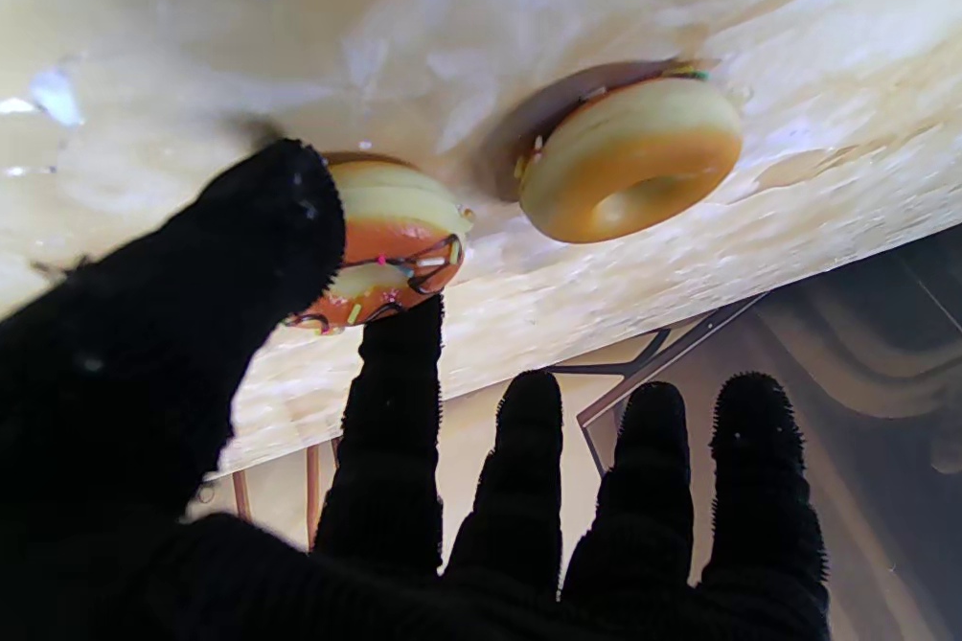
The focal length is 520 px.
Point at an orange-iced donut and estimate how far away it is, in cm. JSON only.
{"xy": [637, 155], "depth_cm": 10.7}
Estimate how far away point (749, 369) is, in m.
0.42
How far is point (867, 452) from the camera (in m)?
0.39
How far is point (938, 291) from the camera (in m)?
0.43
